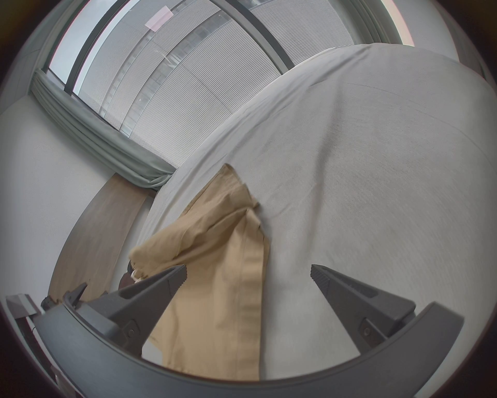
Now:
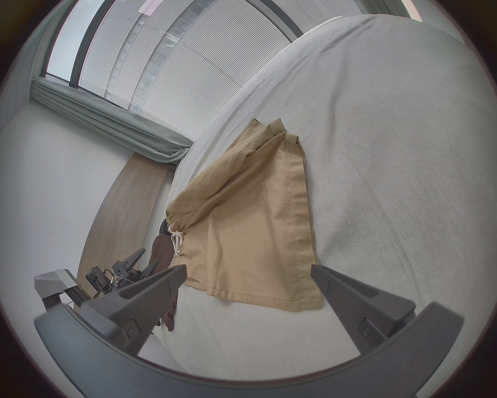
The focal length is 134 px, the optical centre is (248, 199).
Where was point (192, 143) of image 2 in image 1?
[174, 170]
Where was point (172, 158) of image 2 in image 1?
[152, 183]
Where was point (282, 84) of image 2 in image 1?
[265, 122]
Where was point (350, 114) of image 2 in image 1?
[344, 183]
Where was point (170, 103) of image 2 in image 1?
[157, 126]
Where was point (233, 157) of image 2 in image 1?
[182, 235]
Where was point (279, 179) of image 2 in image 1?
[234, 279]
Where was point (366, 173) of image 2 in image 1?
hidden
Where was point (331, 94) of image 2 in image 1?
[319, 145]
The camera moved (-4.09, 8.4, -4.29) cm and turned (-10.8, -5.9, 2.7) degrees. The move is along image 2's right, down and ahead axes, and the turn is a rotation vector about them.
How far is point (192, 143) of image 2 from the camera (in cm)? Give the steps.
In image 1: (174, 170)
Lens distortion: too large to triangulate
Depth ≈ 121.7 cm
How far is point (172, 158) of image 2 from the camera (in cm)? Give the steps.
In image 1: (152, 183)
Lens distortion: too large to triangulate
Depth ≈ 115.2 cm
